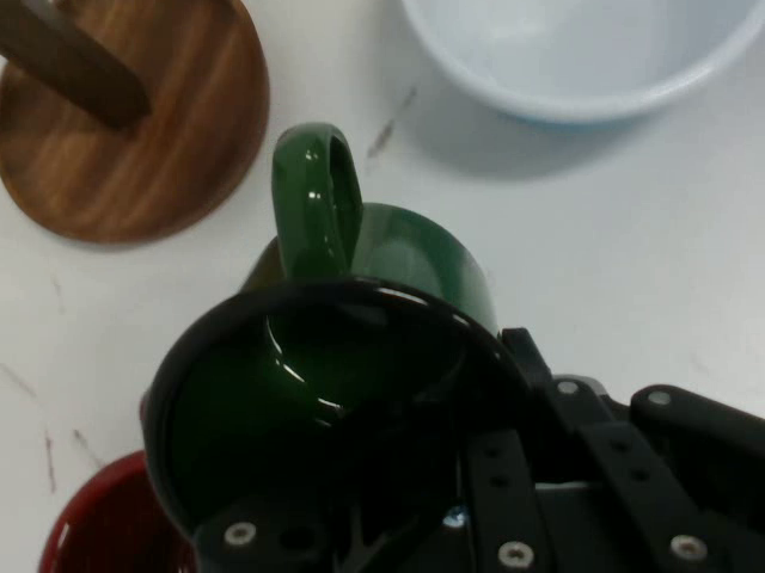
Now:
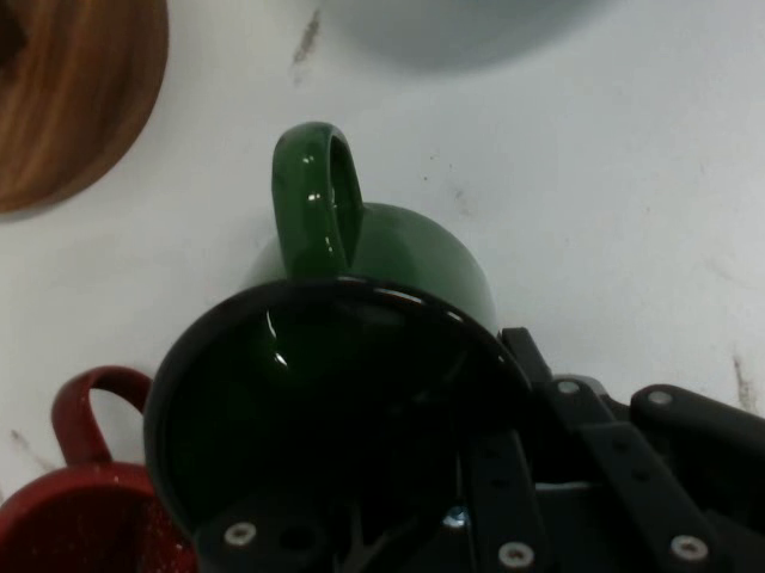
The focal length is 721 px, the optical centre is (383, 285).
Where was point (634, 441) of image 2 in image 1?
on the gripper
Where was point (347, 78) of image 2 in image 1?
[409, 173]
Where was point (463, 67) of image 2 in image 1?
[504, 177]
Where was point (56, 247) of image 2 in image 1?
[144, 279]
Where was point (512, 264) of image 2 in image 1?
hidden
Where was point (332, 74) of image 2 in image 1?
[397, 168]
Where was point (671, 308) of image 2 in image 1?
hidden
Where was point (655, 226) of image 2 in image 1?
[648, 324]
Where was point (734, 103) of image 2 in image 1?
[720, 234]
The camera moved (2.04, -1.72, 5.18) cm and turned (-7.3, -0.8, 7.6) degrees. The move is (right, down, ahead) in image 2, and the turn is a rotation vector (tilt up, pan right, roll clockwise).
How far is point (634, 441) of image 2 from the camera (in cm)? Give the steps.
Same point in image 1: it moves with the camera, so can't triangulate
Depth by eye: about 12.0 cm
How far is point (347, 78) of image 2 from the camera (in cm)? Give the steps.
Same point in image 1: (409, 173)
Lens distortion: small
Without the rotation = (409, 173) rotated by (7.3, 0.8, -7.6) degrees = (398, 73)
Parallax in x = 398 - 347 = 51 px
Pixels from centre = 398 - 383 = 15 px
Depth = (focal length * move right - pixels from centre * move ahead) / parallax = (721 * 2.04 - 15 * 5.18) / 51 = (1470.84 - 77.7) / 51 = 1393.14 / 51 = 27.3 cm
